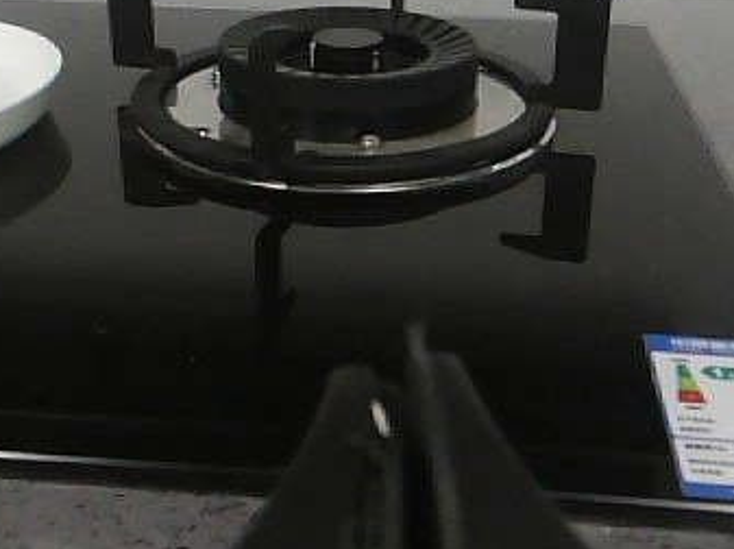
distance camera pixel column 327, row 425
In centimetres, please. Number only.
10.0
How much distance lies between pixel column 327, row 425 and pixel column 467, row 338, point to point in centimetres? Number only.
20.0
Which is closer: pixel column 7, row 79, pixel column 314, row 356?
pixel column 314, row 356
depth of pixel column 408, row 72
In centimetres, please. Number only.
40.5
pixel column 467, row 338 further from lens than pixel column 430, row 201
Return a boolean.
False
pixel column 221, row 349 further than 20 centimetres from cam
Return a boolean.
True
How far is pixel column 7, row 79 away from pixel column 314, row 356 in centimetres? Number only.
25.0
